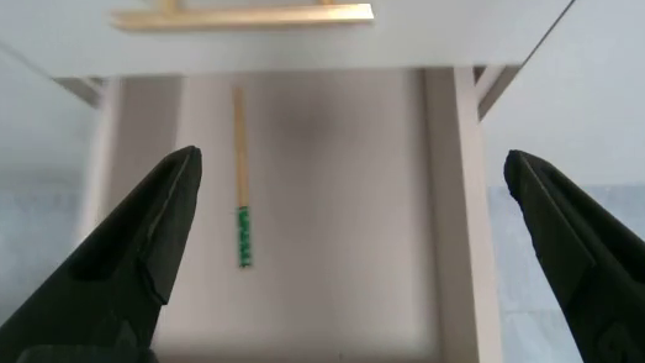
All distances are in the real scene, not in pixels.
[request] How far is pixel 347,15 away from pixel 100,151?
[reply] about 27.9cm
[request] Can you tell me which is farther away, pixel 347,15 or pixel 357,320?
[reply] pixel 357,320
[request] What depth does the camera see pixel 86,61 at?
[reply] about 30.1cm
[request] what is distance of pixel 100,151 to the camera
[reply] about 38.0cm
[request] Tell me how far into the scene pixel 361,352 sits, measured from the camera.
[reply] about 43.6cm
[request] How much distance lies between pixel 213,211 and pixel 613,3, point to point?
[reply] about 43.0cm
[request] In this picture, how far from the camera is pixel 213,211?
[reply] about 49.7cm
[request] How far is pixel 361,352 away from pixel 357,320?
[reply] about 3.3cm
